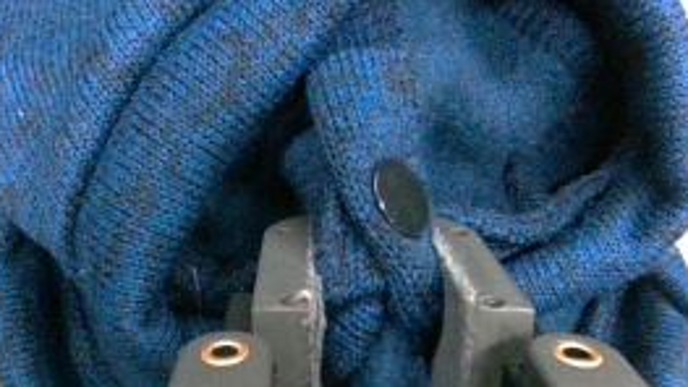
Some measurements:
### How long is the small dark round tag, measured along its longest visible side in m? Reply in plain English.
close to 0.013 m

### Camera distance of the small dark round tag in m? Reply in plain English.
Maybe 0.089 m.

